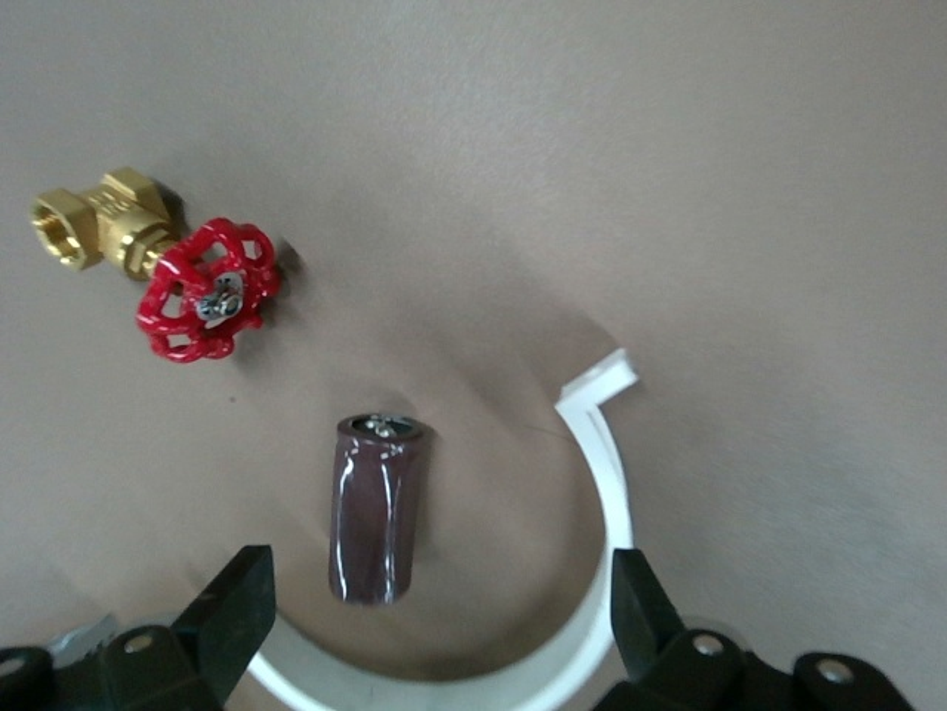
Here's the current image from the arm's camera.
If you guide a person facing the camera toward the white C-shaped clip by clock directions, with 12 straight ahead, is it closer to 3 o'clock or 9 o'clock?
9 o'clock
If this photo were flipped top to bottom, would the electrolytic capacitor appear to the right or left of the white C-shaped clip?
Left
